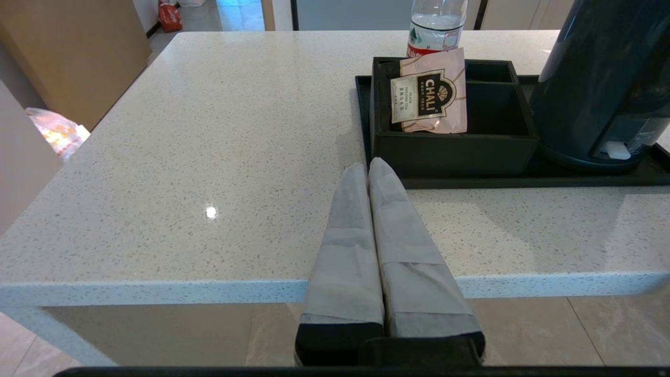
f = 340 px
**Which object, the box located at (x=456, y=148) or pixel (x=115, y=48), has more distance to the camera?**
pixel (x=115, y=48)

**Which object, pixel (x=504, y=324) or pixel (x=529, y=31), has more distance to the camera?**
pixel (x=504, y=324)

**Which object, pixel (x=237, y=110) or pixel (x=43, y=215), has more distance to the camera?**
pixel (x=237, y=110)

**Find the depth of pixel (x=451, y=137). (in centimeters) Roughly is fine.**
33 cm from the camera.

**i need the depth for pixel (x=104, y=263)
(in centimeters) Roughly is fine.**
Estimated at 30 cm.

